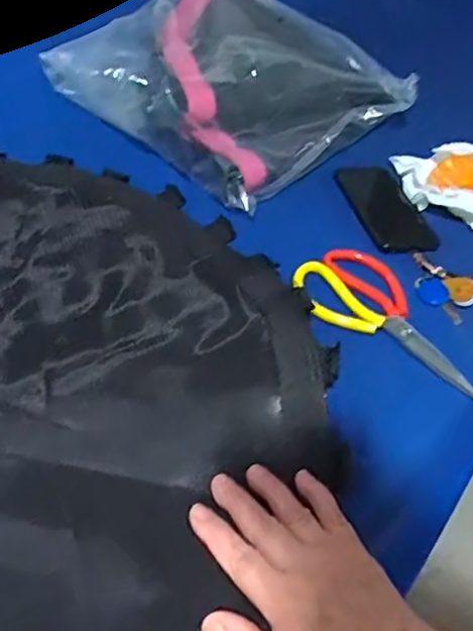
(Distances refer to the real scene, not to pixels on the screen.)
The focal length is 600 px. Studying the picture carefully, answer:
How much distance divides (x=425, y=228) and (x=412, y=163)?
0.335 feet

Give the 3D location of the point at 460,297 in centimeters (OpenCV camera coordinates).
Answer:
(22.9, -1.9, 61.5)

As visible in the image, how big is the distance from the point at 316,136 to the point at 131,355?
0.421 metres

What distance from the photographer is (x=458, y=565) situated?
1.146 m

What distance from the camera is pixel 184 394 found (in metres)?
0.504

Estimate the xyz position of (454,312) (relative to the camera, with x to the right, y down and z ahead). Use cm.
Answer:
(22.2, -0.3, 61.1)

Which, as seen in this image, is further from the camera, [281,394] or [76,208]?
[76,208]

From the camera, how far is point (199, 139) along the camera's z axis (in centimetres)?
67.9

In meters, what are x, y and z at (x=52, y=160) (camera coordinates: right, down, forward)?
(-0.226, -0.192, 0.736)

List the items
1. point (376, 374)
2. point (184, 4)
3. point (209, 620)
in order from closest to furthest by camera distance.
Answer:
1. point (209, 620)
2. point (376, 374)
3. point (184, 4)

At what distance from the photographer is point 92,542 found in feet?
1.398

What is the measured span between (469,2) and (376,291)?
3.208ft

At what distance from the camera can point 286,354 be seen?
1.677ft

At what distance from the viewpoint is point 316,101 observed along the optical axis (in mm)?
788

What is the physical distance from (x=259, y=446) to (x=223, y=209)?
1.032 feet

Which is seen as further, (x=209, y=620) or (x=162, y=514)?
(x=162, y=514)

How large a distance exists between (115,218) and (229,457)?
1.053ft

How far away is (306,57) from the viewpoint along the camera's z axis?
0.826 metres

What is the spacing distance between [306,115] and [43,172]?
13.54 inches

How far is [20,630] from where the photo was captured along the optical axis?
1.267ft

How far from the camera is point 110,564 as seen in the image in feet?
1.367

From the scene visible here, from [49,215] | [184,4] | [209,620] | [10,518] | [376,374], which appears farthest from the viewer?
[184,4]

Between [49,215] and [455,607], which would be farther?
[455,607]
